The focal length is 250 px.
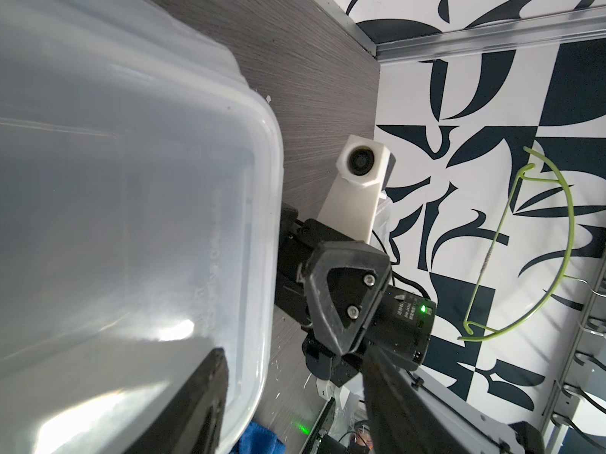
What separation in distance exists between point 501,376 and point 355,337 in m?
0.712

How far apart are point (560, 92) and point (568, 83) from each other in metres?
0.015

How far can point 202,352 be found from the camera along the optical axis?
22.4 cm

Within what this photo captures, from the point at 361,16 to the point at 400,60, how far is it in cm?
16.9

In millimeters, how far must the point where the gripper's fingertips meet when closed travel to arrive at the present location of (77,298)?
130

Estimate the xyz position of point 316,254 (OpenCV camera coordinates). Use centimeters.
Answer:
(0.6, 1.1, 11.0)

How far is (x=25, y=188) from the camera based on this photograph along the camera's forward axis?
0.112m

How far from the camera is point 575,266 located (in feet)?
1.732

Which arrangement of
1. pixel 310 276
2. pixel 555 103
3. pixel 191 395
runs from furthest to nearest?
1. pixel 555 103
2. pixel 310 276
3. pixel 191 395

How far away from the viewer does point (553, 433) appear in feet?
2.033

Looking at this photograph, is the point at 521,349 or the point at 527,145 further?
the point at 521,349

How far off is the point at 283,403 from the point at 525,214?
1.893 feet

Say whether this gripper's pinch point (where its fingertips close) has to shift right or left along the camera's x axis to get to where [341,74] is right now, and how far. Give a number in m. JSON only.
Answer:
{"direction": "right", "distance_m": 0.065}

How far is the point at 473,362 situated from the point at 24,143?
86.5 cm

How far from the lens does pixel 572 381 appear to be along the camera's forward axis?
57.2 centimetres

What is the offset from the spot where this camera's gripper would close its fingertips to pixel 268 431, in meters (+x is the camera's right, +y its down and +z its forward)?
(-0.041, 0.206, 0.245)

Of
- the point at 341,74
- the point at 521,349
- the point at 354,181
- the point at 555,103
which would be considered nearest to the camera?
the point at 354,181

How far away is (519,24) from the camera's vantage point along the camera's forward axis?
0.452m

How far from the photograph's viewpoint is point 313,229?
0.608 feet

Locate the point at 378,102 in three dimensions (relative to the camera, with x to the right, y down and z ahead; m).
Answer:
(0.179, -0.278, 0.608)

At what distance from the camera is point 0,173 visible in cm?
10.4

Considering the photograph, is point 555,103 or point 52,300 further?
point 555,103

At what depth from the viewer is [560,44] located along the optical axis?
460 millimetres

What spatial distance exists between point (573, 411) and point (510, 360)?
0.129 meters

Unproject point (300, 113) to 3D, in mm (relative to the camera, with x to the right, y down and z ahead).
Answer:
(-4, -130, 306)

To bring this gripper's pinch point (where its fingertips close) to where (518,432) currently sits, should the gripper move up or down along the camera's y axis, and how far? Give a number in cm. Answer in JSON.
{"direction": "down", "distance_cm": 15.8}

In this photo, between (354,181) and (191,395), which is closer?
(191,395)
